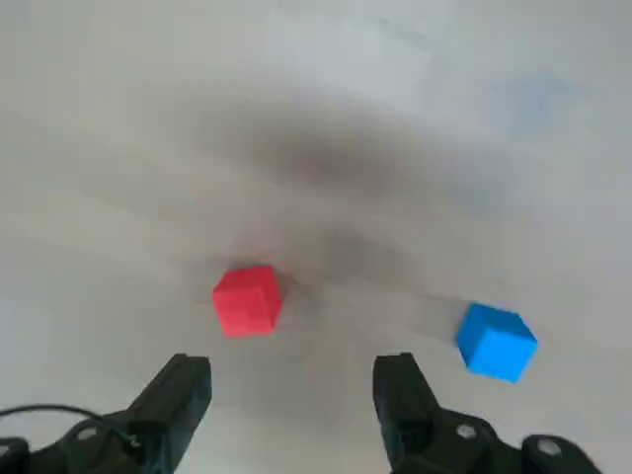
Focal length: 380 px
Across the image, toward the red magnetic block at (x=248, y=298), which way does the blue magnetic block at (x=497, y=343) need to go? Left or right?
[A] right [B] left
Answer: B
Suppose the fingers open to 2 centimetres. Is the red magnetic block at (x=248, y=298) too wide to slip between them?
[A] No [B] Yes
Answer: B
